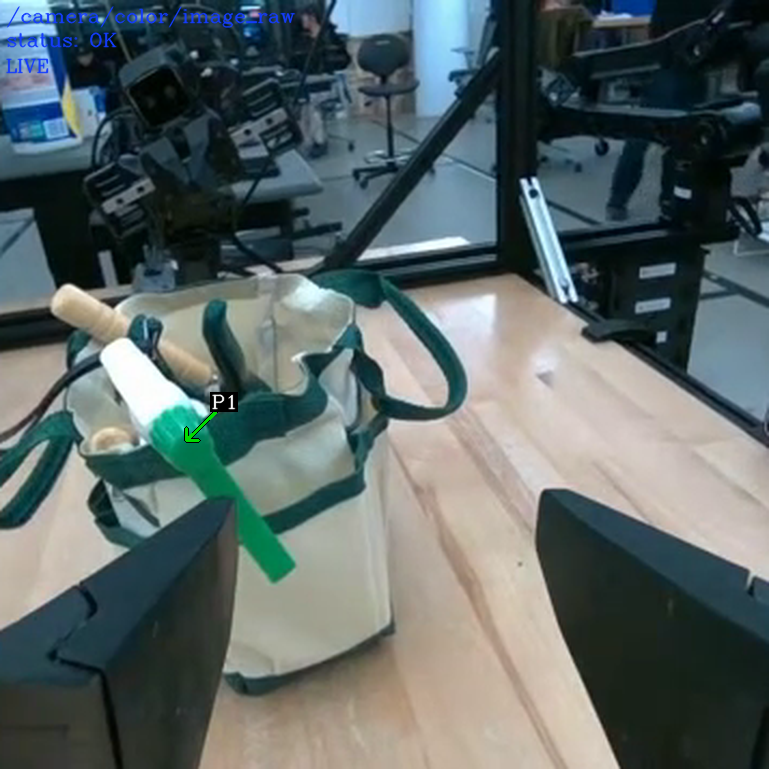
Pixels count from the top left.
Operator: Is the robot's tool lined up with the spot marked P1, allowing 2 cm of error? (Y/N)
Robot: N
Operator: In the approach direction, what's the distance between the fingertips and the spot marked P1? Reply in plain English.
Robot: Moving straight along its axis, the tool tip reaches the level of the spot marked P1 after 8.5 cm.
